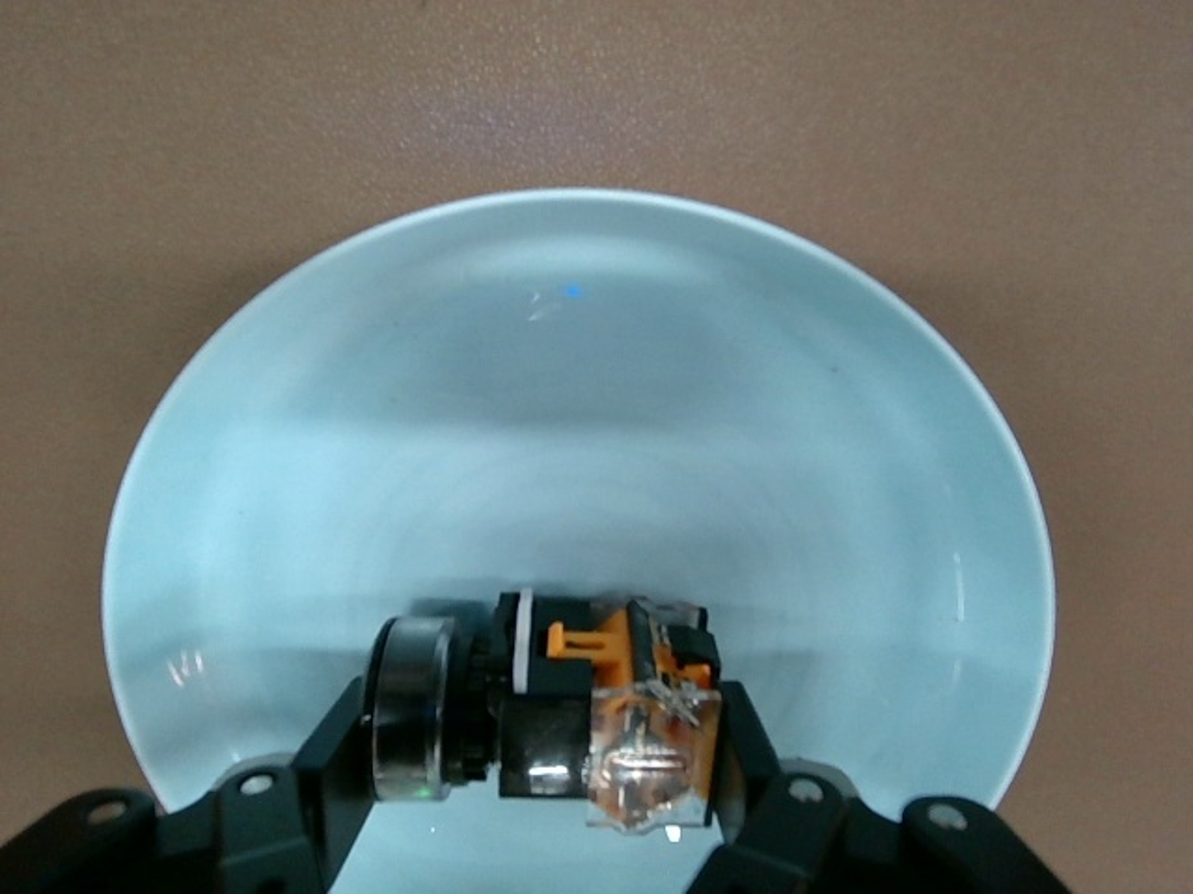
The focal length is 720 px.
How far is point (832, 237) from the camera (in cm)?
13.6
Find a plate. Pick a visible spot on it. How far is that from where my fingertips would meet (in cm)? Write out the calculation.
Where the fingertips would meet: pixel (553, 712), depth ≈ 16.4 cm
Plate: pixel (573, 392), depth ≈ 14.2 cm
Forward = object depth - fingertip depth = 14.2 - 16.4 = -2.2 cm
Right of the fingertips ≈ 0.5 cm
Down from the fingertips ≈ -7.1 cm
Distance = √(forward² + right² + down²) = √((-2.2)² + 0.5² + (-7.1)²) = 7.4 cm
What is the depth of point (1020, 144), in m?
0.131
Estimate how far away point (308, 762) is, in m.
0.120
